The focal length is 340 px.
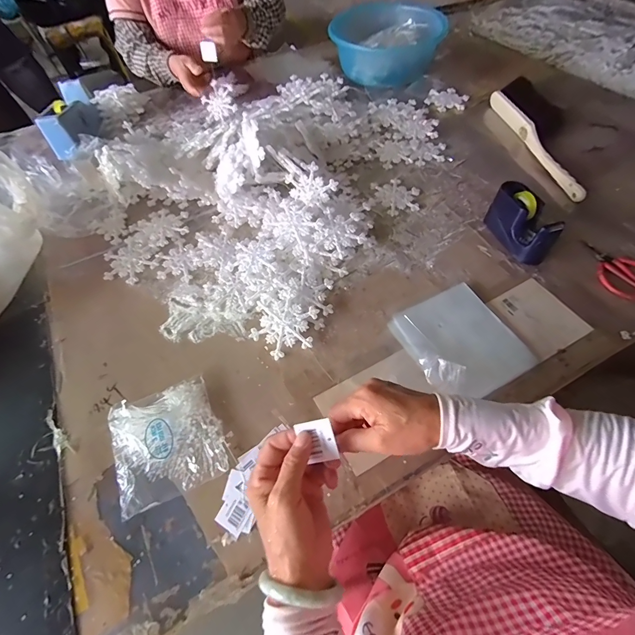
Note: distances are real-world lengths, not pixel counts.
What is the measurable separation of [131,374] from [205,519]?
0.802 ft

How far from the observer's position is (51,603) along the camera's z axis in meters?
0.37

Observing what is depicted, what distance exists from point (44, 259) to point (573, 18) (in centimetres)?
264.8

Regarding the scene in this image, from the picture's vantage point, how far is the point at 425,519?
551 mm

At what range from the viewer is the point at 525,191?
586 mm

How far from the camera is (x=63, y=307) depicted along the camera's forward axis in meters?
0.61

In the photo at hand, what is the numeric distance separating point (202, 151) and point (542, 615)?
891 millimetres

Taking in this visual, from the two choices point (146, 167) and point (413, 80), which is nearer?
point (146, 167)

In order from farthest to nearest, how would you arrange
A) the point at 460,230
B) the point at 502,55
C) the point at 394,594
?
the point at 502,55 → the point at 460,230 → the point at 394,594

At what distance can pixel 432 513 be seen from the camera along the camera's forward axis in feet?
1.81

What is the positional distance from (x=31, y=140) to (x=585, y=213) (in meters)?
1.43

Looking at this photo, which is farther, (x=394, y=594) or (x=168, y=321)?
(x=168, y=321)

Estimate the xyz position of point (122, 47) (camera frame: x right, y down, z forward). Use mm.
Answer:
(-597, -827, 1046)

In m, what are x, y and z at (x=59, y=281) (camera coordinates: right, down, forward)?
(-0.484, -0.068, 0.643)

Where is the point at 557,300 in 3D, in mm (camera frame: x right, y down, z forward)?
(388, -28, 553)

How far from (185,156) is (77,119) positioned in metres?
0.42

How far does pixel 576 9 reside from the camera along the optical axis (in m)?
1.86

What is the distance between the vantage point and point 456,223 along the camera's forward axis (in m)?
0.66

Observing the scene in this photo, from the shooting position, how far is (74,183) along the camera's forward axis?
0.80m

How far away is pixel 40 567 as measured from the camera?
1.282 feet

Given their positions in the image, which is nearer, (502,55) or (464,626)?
(464,626)

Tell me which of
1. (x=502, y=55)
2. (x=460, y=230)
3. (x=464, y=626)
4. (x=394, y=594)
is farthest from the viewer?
(x=502, y=55)

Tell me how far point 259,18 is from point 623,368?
152.8cm
